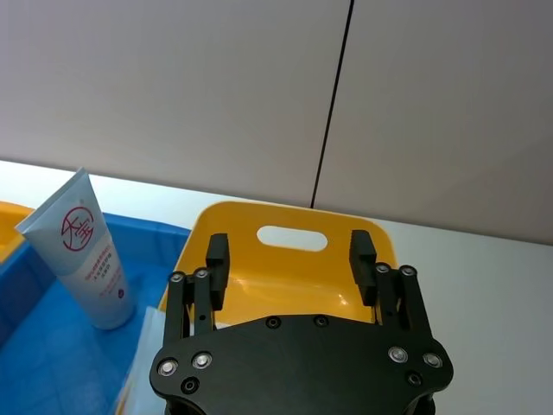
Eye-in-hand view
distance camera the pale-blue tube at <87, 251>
roughly 290 mm
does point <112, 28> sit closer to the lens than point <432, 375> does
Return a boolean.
false
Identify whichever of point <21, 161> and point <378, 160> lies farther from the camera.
point <21, 161>
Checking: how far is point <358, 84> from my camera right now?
roughly 420 mm
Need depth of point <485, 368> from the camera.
roughly 389 mm
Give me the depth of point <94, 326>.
roughly 361 mm
